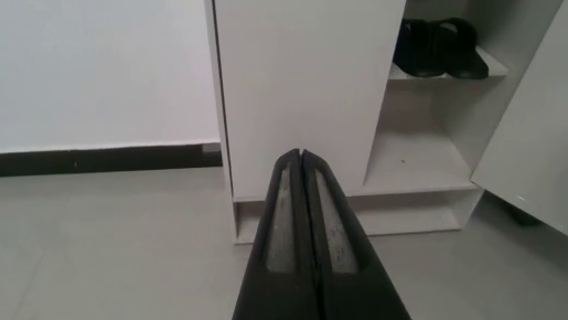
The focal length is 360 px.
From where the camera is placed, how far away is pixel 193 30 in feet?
2.298

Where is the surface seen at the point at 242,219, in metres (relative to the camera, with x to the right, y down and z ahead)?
(-0.089, 0.125, 0.752)

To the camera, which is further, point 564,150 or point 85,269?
point 85,269

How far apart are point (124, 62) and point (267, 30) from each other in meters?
0.408

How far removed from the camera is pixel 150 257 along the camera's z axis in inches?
27.83

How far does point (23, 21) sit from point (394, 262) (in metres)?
0.840

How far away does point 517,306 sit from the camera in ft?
2.185

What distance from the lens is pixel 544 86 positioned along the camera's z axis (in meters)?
0.542

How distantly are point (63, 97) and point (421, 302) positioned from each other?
2.736ft

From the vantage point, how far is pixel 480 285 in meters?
0.694

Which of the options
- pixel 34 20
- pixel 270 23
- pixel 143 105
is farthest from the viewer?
pixel 143 105

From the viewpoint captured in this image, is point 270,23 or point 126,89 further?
point 126,89

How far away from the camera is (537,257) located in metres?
0.749

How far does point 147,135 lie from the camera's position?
835 millimetres

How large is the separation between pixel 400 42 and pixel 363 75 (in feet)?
0.583

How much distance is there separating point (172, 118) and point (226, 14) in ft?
1.431

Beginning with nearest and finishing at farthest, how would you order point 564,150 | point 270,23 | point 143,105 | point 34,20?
1. point 270,23
2. point 564,150
3. point 34,20
4. point 143,105

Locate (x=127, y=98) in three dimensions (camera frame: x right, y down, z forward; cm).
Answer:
(-34.0, -13.2, 77.3)

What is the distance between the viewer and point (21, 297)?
0.637 meters

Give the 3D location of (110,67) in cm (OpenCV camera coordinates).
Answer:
(-35.3, -18.7, 72.6)

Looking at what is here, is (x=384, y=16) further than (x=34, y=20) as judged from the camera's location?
No

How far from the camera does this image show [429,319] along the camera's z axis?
25.14 inches

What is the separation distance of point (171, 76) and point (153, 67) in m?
0.038
